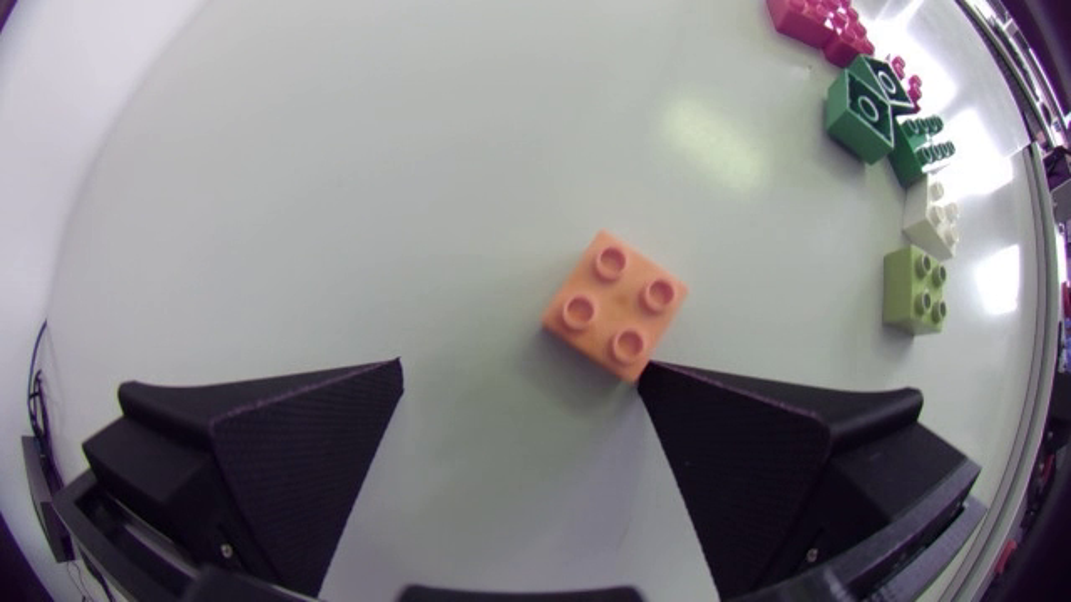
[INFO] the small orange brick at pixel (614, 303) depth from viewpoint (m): 0.097
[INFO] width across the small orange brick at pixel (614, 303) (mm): 29
